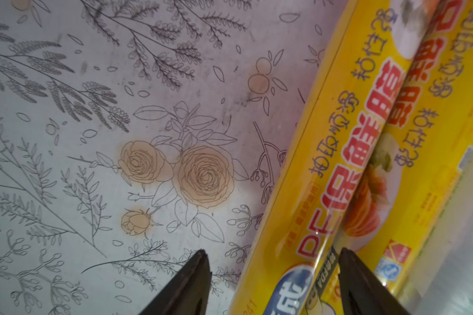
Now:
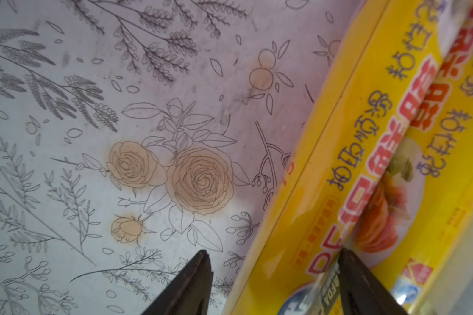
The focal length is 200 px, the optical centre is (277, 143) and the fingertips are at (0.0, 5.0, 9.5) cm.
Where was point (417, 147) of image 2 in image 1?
[395, 142]
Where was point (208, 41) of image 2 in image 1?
[211, 50]
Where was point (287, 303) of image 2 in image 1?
[281, 282]
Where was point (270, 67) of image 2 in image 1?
[266, 73]
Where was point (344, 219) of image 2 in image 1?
[326, 203]
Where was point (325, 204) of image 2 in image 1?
[309, 191]
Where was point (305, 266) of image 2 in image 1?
[295, 247]
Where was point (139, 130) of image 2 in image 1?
[149, 130]
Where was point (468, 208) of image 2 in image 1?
[439, 194]
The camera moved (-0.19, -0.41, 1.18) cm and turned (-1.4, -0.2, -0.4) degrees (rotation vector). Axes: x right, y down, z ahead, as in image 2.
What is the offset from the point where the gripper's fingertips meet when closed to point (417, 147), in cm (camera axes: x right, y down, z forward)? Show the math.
In image 1: (395, 142)
Lens distortion: small
Without the rotation = (395, 142) rotated by (1.4, 0.2, 0.4) degrees = (396, 138)
Parallax in x = 396 - 417 = -21 px
Pixels from centre = 396 - 277 = 119 px
Depth = (focal length · move right - pixels from centre · move ahead) / parallax = (200 · (-0.19) - 119 · 1.18) / (-21) = (-38 - 140.42) / (-21) = -178.42 / (-21) = 8.5 cm
Right of the camera = (x - centre x) · depth / focal length = (417 - 277) · 8.5 / 200 = 6.0 cm
Down from the camera = (y - centre y) · depth / focal length = (147 - 143) · 8.5 / 200 = 0.2 cm
From the fingertips = (right, down, depth) - fingertips = (6.0, 0.2, 8.5) - (0.0, 5.0, 9.5) = (6.0, -4.8, -1.0) cm
Between the fingers? no
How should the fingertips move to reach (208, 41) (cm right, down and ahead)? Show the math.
In image 1: (211, 50)
Lens distortion: small
Without the rotation = (211, 50) rotated by (1.4, 0.2, 0.4) degrees = (212, 44)
Parallax in x = 212 - 208 = 4 px, too small to triangulate
Depth ≈ 10.1 cm
Right of the camera ≈ -3.5 cm
Down from the camera ≈ -4.8 cm
From the fingertips = (right, down, depth) - fingertips = (-3.5, -4.8, 10.1) - (0.0, 5.0, 9.5) = (-3.5, -9.8, 0.6) cm
Between the fingers? no
